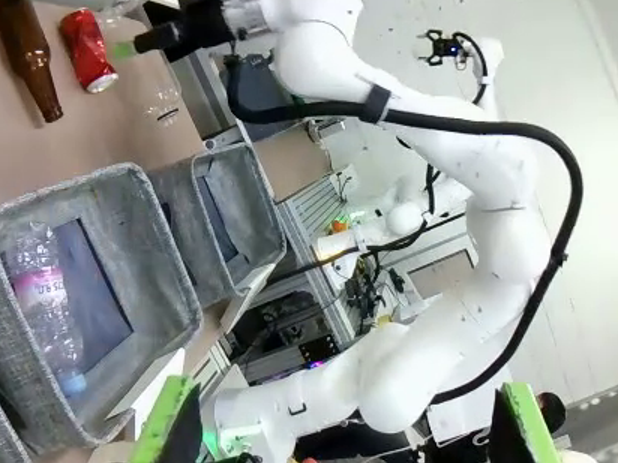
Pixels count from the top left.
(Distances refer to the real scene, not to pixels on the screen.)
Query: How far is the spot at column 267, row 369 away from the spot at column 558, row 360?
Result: 2.13 m
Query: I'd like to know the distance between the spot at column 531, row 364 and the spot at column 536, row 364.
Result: 0.03 m
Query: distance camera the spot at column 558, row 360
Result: 3.25 m
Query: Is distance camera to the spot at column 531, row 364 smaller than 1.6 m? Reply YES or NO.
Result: NO
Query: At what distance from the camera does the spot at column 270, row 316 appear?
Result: 2.26 m
